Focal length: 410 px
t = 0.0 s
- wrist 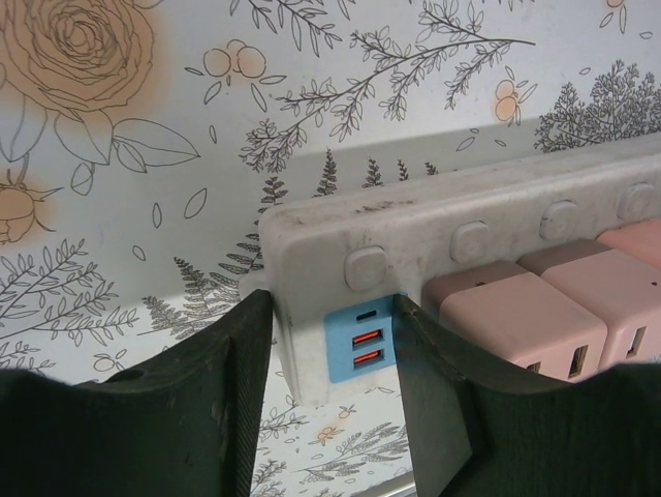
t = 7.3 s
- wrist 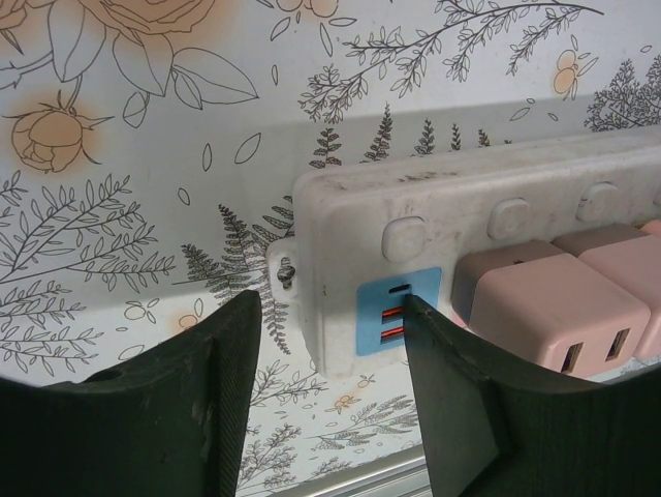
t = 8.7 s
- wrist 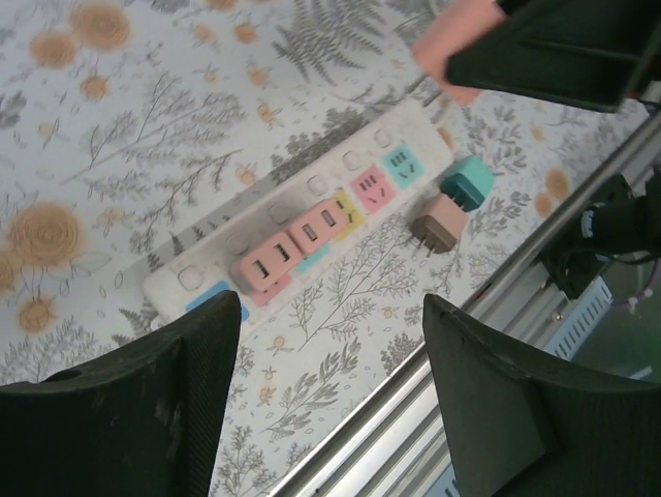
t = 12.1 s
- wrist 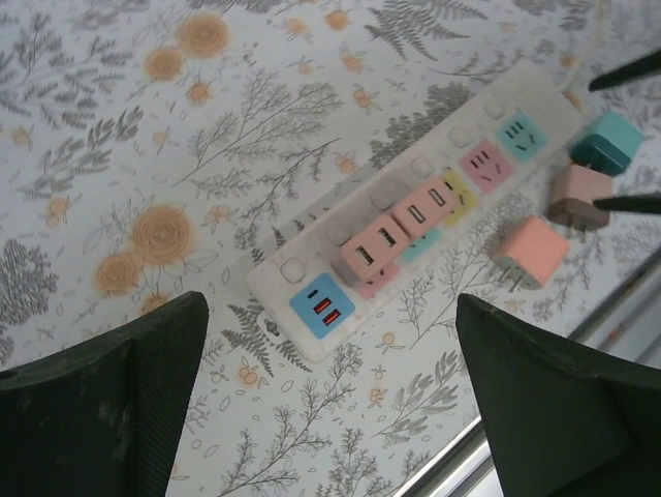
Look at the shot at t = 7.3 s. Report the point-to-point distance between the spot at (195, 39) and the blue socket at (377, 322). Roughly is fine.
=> 11 cm.
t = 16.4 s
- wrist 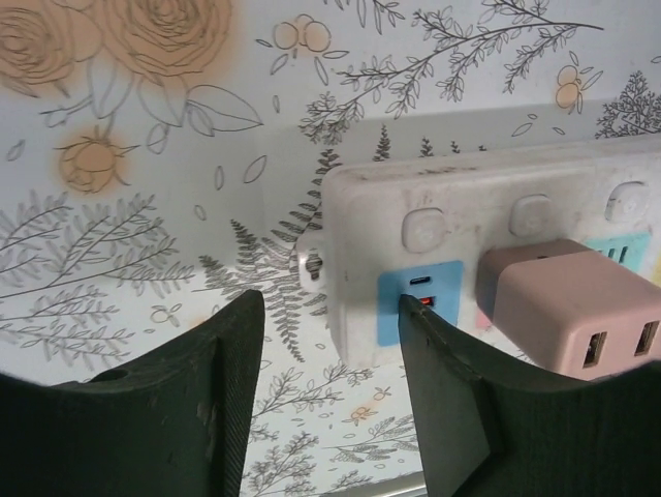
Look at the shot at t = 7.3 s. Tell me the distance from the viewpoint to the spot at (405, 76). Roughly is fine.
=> 14 cm.
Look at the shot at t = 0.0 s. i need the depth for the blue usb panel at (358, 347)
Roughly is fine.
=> 15 cm.
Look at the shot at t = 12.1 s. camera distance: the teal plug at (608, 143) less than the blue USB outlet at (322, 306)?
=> No.
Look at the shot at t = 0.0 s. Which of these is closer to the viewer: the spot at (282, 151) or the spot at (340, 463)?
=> The spot at (282, 151).
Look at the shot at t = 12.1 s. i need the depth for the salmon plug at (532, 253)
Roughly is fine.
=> 31 cm.
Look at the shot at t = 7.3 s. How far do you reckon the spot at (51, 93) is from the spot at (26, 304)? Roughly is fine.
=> 7 cm.
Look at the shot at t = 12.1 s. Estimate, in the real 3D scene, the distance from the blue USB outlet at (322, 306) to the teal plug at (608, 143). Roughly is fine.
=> 28 cm.
